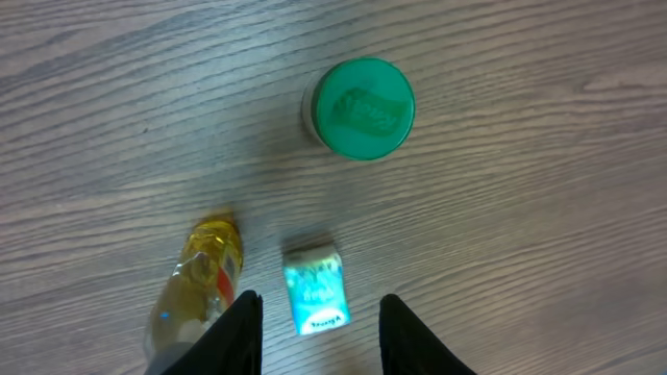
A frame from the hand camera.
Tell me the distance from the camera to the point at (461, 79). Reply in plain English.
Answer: Relative to the camera, the point at (461, 79) sits at a depth of 31.1 cm.
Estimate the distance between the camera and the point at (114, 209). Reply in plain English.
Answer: The camera is separated from the point at (114, 209) by 28.0 cm.
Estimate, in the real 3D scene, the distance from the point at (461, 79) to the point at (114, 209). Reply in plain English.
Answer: The Euclidean distance from the point at (461, 79) to the point at (114, 209) measures 32.5 cm.
